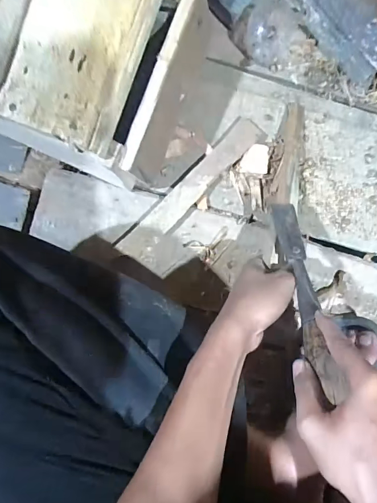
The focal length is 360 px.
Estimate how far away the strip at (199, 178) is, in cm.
47.2
